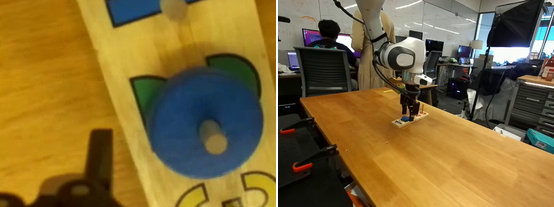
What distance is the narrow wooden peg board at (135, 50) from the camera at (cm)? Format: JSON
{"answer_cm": 16.6}
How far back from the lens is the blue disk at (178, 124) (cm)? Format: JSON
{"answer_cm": 16.2}
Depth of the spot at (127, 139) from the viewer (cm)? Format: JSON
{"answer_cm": 17.6}
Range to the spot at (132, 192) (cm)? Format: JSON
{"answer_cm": 18.9}
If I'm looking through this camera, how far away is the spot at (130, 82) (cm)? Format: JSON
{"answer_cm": 16.9}
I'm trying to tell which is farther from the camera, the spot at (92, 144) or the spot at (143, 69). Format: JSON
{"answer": "spot at (143, 69)"}
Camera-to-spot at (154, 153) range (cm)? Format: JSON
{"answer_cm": 17.8}
